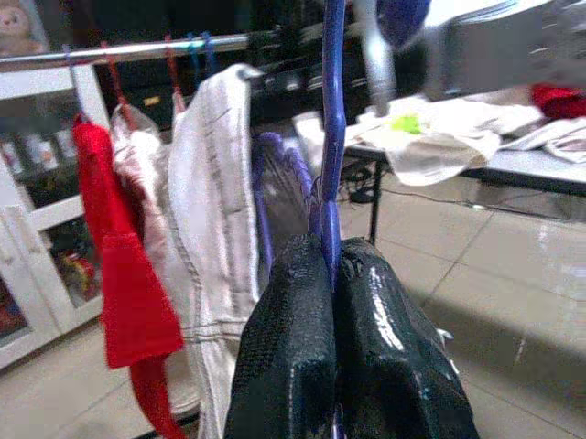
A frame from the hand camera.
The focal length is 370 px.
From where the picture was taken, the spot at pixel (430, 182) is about 619 mm away.
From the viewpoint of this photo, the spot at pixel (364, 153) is 700 mm away.
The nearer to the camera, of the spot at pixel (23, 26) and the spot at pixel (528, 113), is the spot at pixel (528, 113).
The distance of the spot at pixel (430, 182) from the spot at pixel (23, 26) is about 1215 mm.
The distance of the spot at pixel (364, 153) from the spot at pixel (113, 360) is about 528 mm.
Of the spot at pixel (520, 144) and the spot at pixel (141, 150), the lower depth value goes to the spot at pixel (141, 150).
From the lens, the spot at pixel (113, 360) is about 470 mm away.
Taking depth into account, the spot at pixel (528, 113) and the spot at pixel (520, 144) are 58 mm apart.
